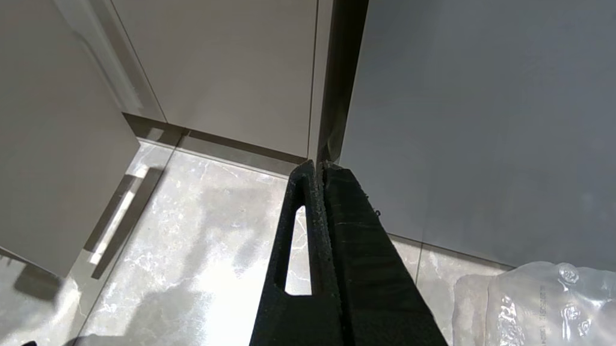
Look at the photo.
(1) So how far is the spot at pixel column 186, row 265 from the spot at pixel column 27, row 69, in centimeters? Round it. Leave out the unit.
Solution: 46
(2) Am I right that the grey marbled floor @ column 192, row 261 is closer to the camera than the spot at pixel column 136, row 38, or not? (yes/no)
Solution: No
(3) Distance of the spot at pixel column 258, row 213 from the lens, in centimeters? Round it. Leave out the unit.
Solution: 86
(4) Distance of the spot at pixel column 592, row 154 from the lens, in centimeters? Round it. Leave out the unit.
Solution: 45
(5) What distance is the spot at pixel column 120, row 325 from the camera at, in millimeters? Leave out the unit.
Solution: 749
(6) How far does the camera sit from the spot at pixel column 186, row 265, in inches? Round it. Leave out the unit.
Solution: 32
